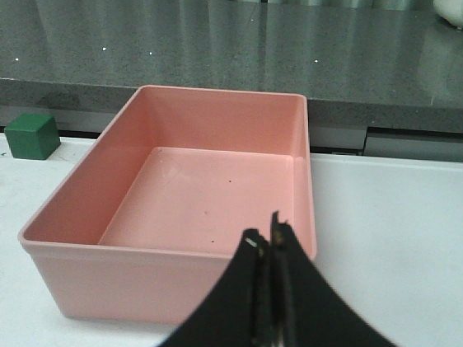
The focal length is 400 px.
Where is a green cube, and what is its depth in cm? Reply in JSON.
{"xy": [31, 135], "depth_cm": 57.3}
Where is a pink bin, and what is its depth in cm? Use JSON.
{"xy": [136, 235], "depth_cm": 46.8}
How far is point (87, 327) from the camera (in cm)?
37.3
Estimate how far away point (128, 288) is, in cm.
34.6
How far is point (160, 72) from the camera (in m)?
0.657
